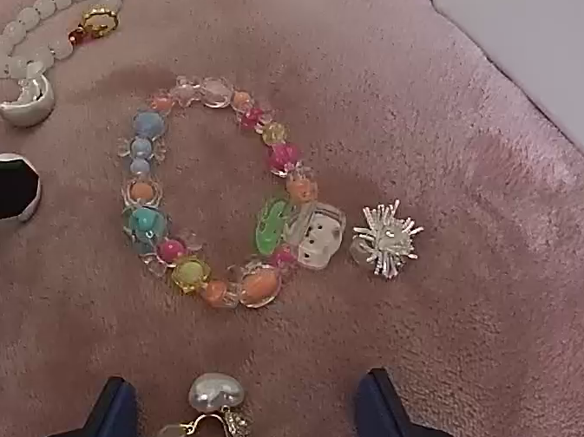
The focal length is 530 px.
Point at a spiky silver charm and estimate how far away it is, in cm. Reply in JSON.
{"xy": [385, 239], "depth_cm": 14.4}
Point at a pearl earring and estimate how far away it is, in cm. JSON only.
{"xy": [213, 410], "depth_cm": 12.1}
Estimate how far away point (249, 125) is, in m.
0.174
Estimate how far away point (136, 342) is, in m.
0.134
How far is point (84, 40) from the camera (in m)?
0.213
